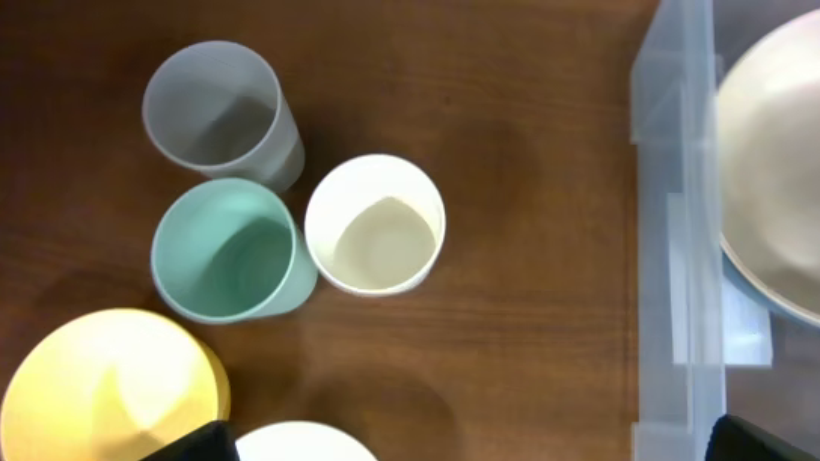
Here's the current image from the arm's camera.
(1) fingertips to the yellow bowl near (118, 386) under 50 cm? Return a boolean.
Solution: true
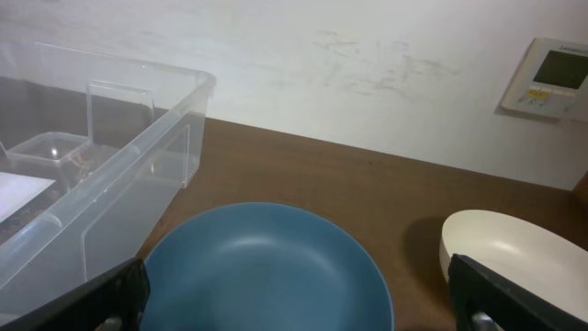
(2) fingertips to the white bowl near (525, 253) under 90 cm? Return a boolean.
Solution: true
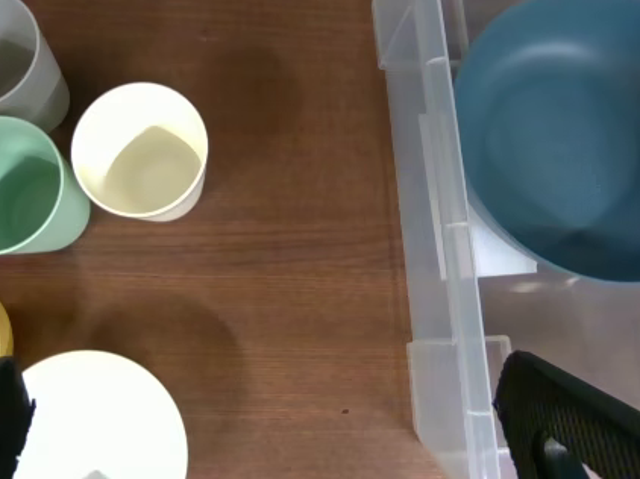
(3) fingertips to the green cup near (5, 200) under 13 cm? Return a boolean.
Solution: false
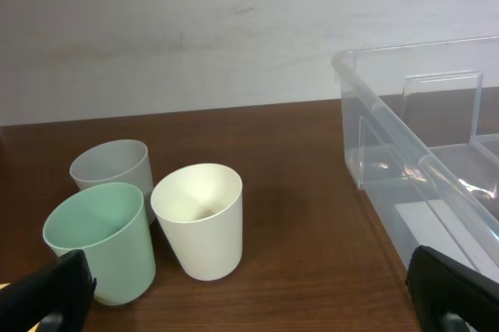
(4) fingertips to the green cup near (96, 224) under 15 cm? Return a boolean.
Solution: false
